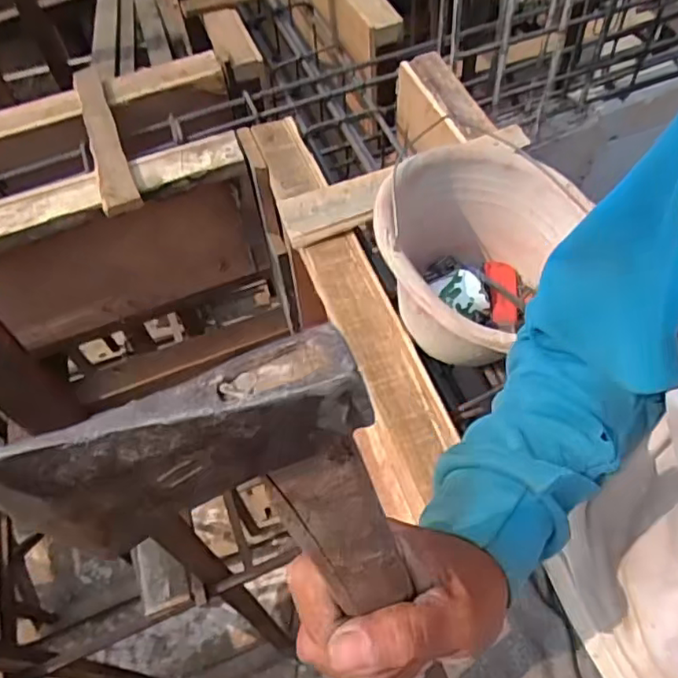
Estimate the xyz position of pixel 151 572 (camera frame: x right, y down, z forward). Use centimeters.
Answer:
(-64.0, 79.2, 210.1)

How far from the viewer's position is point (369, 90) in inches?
42.01

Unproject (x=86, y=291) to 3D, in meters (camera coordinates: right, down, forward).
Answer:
(-0.481, -0.091, 1.140)

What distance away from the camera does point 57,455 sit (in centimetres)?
15.1

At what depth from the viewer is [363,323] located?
75.7 cm

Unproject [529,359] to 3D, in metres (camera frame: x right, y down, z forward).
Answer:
(0.126, 0.013, 0.403)

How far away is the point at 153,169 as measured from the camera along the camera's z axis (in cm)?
90.4

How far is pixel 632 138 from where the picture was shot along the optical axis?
1442 mm

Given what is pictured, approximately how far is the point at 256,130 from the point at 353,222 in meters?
0.27

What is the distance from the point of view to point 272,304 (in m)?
1.21

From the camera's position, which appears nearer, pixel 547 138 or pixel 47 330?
pixel 47 330

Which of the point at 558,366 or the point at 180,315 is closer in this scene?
the point at 558,366

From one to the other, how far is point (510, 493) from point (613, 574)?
15.2 centimetres

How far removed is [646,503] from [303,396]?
35.2 cm

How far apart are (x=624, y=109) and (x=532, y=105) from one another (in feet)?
0.74

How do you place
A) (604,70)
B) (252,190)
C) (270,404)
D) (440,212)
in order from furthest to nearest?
(604,70), (252,190), (440,212), (270,404)

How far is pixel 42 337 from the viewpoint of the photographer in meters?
1.10

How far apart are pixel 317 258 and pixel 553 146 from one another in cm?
80.1

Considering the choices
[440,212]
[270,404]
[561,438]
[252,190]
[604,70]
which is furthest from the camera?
[604,70]

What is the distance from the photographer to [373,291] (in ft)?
2.55

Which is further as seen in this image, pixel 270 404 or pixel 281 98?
pixel 281 98

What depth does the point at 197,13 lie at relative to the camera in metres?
1.14

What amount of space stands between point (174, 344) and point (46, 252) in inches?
11.44
